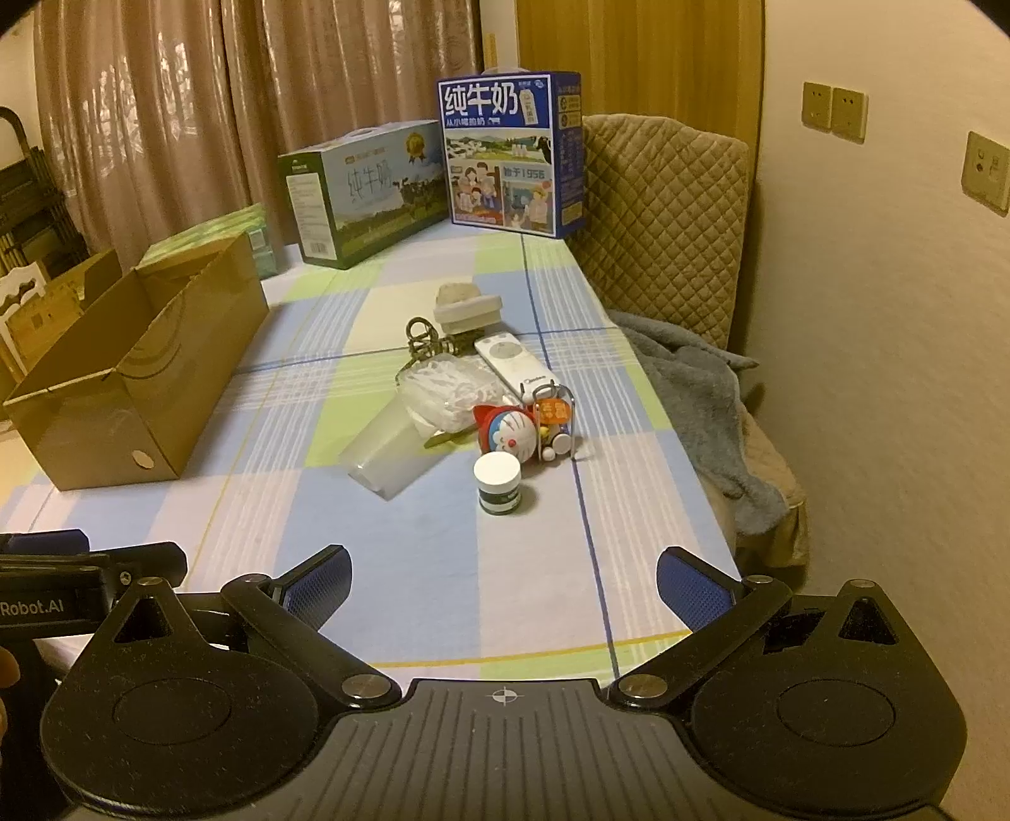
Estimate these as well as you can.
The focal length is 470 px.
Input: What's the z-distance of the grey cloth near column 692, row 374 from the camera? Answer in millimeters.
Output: roughly 792 mm
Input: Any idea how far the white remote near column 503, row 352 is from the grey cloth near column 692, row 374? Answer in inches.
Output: roughly 18.8 in
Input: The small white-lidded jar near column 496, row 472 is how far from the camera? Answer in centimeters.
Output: roughly 31.4 cm
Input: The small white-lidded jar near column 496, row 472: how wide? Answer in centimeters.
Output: roughly 2.8 cm
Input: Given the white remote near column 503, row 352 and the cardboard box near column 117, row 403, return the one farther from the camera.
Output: the white remote
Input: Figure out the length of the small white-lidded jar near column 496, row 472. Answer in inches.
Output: roughly 1.7 in
